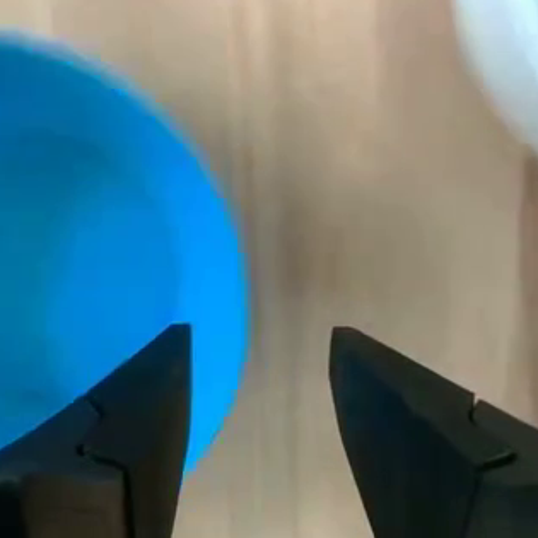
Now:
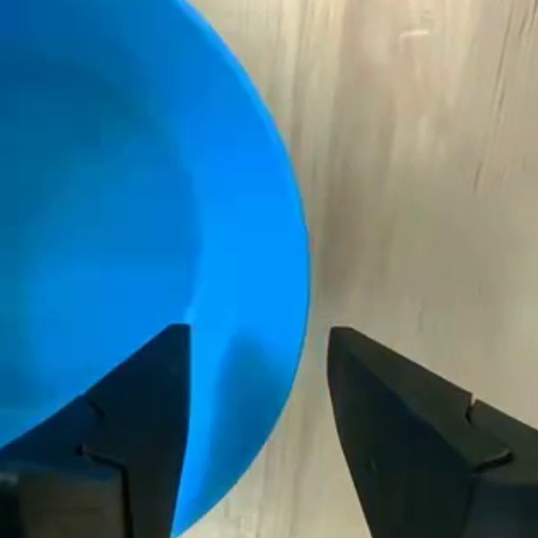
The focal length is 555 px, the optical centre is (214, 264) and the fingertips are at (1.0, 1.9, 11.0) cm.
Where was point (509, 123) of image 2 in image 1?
[423, 139]
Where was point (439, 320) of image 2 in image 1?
[391, 304]
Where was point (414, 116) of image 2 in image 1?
[343, 144]
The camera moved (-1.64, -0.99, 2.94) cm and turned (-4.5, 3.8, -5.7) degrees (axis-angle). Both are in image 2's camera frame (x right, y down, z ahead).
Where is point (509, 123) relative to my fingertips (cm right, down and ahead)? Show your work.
In image 1: (423, 139)
Lens distortion: small
With the camera's turn undone = (423, 139) rotated by (4.5, -3.8, 5.7) degrees = (399, 116)
Parallax in x = 399 - 509 = -110 px
Pixels from centre = 399 - 214 = 185 px
Depth = (focal length * move right - pixels from centre * move ahead) / parallax = (555 * (-1.64) - 185 * 2.94) / (-110) = (-910.2 - 543.9) / (-110) = -1454.1 / (-110) = 13.2 cm
Right of the camera = (x - centre x) * depth / focal length = (509 - 214) * 13.2 / 555 = 7.0 cm
Down from the camera = (y - centre y) * depth / focal length = (123 - 264) * 13.2 / 555 = -3.4 cm
From the fingertips = (right, down, depth) - fingertips = (7.0, -3.4, 13.2) - (1.0, 1.9, 11.0) = (6.0, -5.3, 2.2) cm
Between the fingers? no
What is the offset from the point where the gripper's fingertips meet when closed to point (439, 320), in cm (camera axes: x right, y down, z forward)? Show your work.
In image 1: (391, 304)
Lens distortion: small
With the camera's turn undone = (391, 304) rotated by (4.5, -3.8, 5.7) degrees = (348, 275)
Parallax in x = 348 - 439 = -91 px
Pixels from centre = 348 - 214 = 134 px
Depth = (focal length * move right - pixels from centre * move ahead) / parallax = (555 * (-1.64) - 134 * 2.94) / (-91) = (-910.2 - 393.96) / (-91) = -1304.16 / (-91) = 14.3 cm
Right of the camera = (x - centre x) * depth / focal length = (439 - 214) * 14.3 / 555 = 5.8 cm
Down from the camera = (y - centre y) * depth / focal length = (320 - 264) * 14.3 / 555 = 1.4 cm
From the fingertips = (right, down, depth) - fingertips = (5.8, 1.4, 14.3) - (1.0, 1.9, 11.0) = (4.8, -0.5, 3.3) cm
Between the fingers? no
